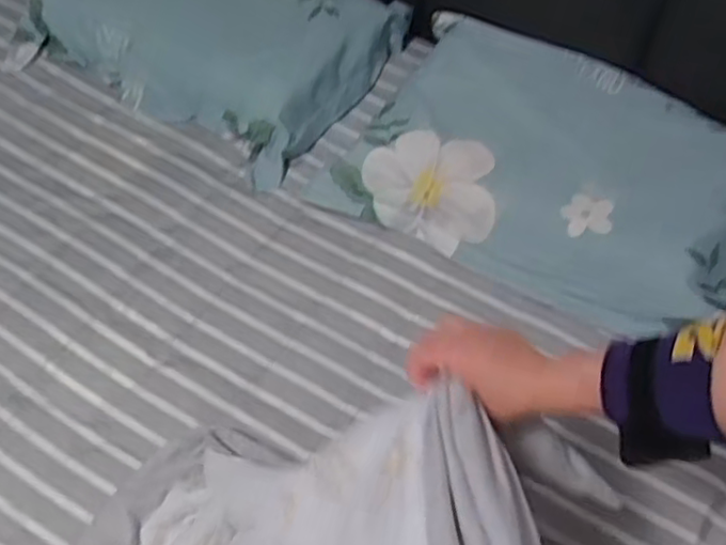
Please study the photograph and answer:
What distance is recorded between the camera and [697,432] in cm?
47.1

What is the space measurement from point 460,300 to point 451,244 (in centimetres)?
9.5

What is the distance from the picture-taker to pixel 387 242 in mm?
1199

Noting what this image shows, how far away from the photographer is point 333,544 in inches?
26.92

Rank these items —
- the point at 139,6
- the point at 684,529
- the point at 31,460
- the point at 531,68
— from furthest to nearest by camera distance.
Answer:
the point at 139,6
the point at 531,68
the point at 31,460
the point at 684,529

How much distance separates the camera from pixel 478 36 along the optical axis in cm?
123.5

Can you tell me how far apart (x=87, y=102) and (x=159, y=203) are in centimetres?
30.5

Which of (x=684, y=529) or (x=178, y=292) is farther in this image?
(x=178, y=292)

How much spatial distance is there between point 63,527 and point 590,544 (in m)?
0.691

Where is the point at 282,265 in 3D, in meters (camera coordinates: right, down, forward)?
(-0.124, -0.009, 1.204)

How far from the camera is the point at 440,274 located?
1145 mm

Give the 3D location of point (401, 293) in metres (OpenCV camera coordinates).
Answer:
(0.064, 0.034, 1.143)

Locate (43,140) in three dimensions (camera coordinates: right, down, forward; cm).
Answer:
(-56.5, -23.2, 143.7)

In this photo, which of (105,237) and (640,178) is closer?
(640,178)

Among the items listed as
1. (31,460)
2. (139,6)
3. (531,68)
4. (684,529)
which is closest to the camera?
(684,529)

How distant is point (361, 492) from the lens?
66.0 cm

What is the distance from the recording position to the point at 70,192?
1359 mm

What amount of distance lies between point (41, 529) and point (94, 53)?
0.909 m

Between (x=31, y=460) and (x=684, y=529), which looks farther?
(x=31, y=460)

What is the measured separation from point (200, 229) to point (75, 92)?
0.441 m

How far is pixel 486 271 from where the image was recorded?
1.119m

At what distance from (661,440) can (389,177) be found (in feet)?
2.385

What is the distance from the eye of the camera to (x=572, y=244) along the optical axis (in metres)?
1.040
